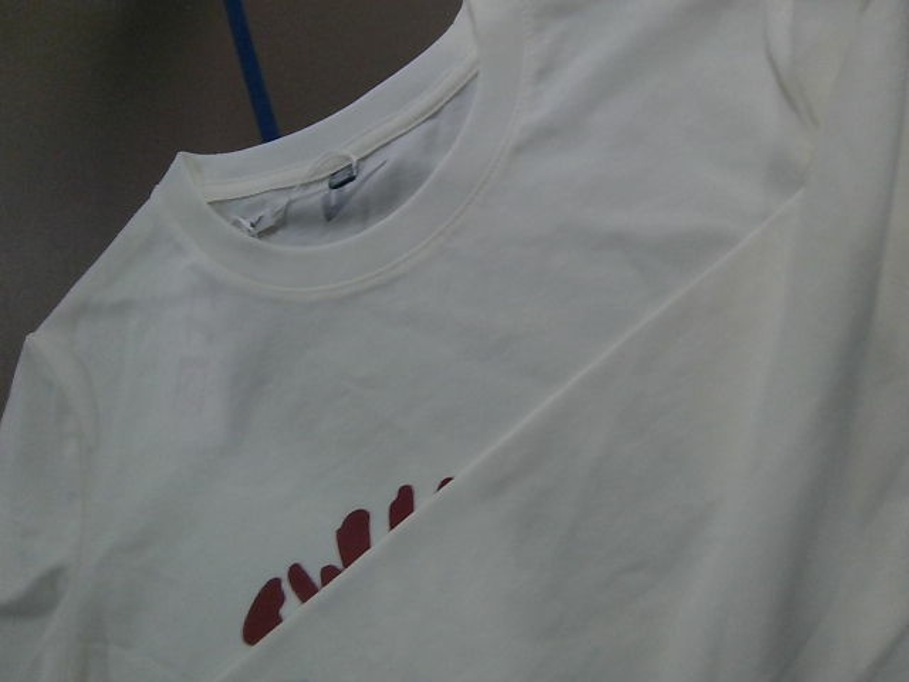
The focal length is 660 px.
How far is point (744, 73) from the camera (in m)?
0.25
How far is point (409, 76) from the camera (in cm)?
30.5
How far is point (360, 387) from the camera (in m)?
0.29
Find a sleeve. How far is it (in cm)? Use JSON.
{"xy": [43, 439], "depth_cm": 35.1}
